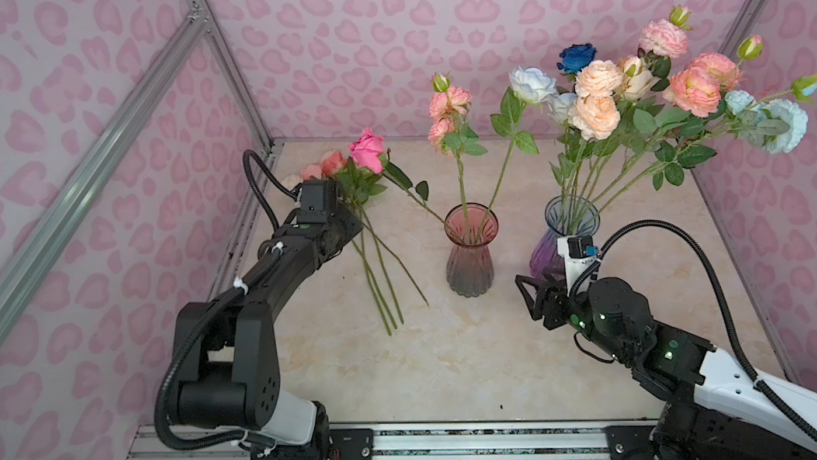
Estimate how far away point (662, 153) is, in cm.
69.9
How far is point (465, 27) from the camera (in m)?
1.013
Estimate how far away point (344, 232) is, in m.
0.816
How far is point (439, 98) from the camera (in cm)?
72.1
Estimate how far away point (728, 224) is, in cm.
108.8
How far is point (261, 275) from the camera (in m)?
0.536
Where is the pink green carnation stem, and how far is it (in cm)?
(702, 89), 60.5 cm
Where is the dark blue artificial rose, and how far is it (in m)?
(573, 58), 0.761 m
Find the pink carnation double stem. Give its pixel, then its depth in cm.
(659, 40), 67.6 cm
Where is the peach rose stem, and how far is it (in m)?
(595, 116), 0.666 m
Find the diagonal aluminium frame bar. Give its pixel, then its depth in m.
(188, 33), 0.886 m
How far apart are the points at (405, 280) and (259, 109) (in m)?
0.630
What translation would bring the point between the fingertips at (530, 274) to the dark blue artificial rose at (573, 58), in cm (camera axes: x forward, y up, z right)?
-0.4, 37.6, 7.4
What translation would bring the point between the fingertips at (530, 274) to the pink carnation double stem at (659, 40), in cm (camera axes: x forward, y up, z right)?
-8.9, 38.2, 18.4
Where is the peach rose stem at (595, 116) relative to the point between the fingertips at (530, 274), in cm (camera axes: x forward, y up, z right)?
-9.9, 26.4, 8.1
